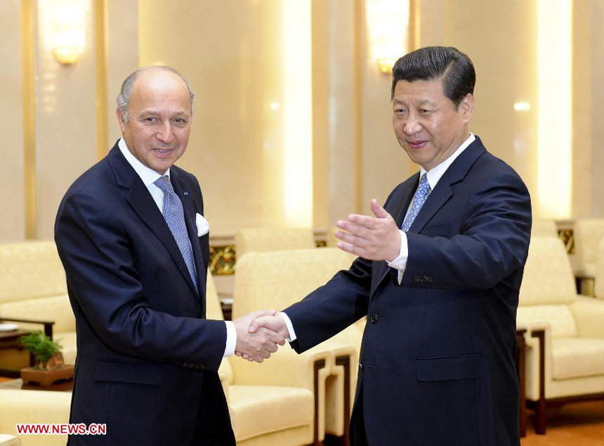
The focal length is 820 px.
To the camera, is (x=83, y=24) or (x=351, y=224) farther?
(x=83, y=24)

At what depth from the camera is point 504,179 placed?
221cm

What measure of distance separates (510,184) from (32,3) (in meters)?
5.23

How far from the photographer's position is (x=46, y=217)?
6480 mm

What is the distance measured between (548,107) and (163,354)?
7686 mm

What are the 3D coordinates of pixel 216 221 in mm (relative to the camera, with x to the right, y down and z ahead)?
(-799, -10, 7711)

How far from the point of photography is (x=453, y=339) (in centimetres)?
221

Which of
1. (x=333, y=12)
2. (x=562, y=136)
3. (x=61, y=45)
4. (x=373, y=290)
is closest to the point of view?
(x=373, y=290)

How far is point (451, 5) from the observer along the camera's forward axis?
869 centimetres

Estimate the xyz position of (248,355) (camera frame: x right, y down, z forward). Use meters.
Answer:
(-0.17, 0.42, 2.63)

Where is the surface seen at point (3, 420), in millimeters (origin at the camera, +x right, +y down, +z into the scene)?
(-1203, 795, 3320)

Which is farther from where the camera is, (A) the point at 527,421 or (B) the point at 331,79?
(B) the point at 331,79

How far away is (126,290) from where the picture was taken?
217cm

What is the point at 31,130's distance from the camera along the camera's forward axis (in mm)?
6449

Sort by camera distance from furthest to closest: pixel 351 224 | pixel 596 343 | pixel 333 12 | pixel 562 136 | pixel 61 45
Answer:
pixel 562 136 → pixel 333 12 → pixel 61 45 → pixel 596 343 → pixel 351 224

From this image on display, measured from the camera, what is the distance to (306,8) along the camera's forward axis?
7996mm

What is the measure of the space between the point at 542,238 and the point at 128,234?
175 inches

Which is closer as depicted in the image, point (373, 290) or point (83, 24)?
point (373, 290)

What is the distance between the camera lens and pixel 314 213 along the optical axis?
26.0 feet

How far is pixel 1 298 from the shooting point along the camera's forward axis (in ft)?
18.1

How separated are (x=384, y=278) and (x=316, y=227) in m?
5.55

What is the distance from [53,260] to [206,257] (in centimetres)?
356

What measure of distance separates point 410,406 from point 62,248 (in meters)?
1.04
